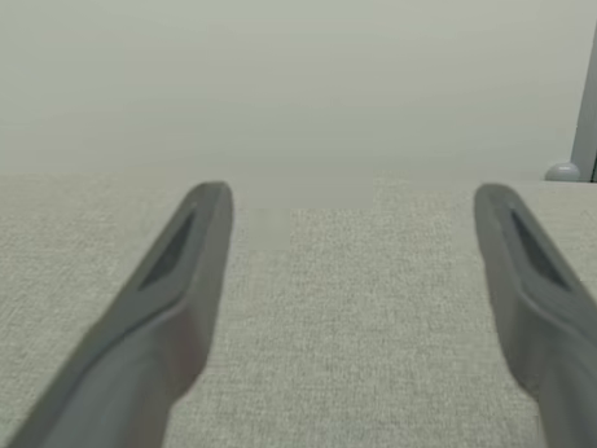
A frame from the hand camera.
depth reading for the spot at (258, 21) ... 0.675 meters
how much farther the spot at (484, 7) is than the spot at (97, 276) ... 0.284 meters
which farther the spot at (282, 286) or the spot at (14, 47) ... the spot at (14, 47)
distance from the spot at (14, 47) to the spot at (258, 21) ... 0.282 meters
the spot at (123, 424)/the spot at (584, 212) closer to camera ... the spot at (123, 424)
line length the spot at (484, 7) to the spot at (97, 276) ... 0.483 meters
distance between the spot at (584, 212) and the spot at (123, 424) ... 0.369 meters
